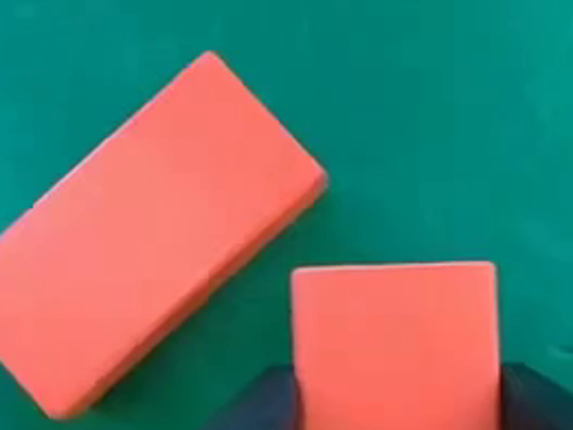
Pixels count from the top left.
Edge to edge, the block seen at (200, 178) spans 2.9 centimeters.
The longest side of the block seen at (200, 178) is approximately 5.7 centimeters.
The z-distance from the camera to the block seen at (200, 178) is 11.2 centimeters.
